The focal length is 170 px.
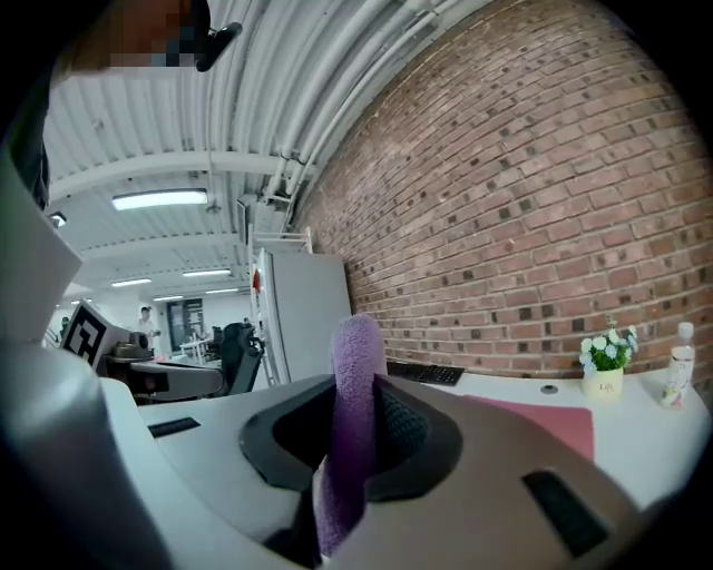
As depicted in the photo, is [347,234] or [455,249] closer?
[455,249]

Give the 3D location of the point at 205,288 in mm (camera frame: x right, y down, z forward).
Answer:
(-3481, -52, 3101)

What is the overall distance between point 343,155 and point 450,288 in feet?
4.457

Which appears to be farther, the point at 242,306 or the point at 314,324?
the point at 242,306

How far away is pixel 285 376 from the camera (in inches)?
33.10

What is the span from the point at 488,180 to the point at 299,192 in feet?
7.167

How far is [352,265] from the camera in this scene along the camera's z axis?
123.1cm

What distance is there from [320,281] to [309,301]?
0.153 metres

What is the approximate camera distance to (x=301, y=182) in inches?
61.09

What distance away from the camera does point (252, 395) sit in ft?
0.213

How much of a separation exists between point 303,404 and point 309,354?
3.184 ft

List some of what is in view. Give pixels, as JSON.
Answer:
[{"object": "cloth", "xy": [353, 412]}]

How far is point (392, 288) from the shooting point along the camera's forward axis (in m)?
0.932

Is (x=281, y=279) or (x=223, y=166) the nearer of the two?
(x=281, y=279)

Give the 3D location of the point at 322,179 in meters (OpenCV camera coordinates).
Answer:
(-0.356, -1.149, 1.532)

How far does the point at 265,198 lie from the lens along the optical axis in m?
1.802

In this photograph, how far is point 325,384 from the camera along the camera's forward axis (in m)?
0.086

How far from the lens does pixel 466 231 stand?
576mm
